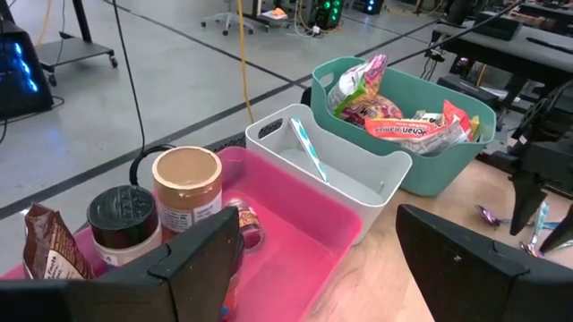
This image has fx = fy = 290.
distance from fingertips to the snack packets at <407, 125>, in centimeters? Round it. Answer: Distance is 32 centimeters.
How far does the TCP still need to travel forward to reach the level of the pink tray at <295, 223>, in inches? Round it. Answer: 9 inches forward.
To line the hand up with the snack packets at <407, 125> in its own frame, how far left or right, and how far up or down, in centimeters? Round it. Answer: It's 15 centimeters right and 3 centimeters down.
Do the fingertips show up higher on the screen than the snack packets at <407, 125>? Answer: No.
